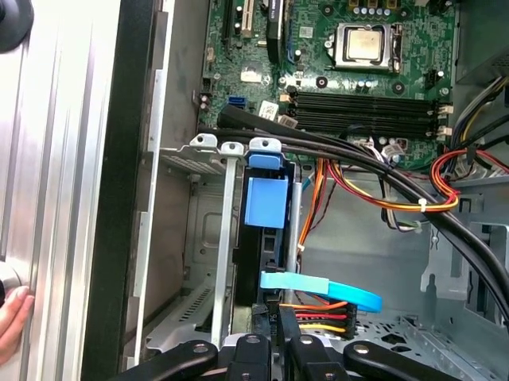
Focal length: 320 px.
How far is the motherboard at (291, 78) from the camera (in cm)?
32.1
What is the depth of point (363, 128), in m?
0.302
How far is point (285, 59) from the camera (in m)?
0.317
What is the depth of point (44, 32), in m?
0.348
